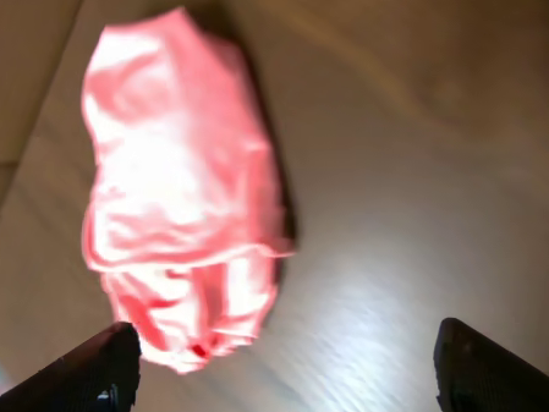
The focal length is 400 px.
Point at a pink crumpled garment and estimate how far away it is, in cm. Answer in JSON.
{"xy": [184, 175], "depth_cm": 22.6}
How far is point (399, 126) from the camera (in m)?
0.213
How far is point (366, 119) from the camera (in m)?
0.220
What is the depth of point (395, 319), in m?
0.229
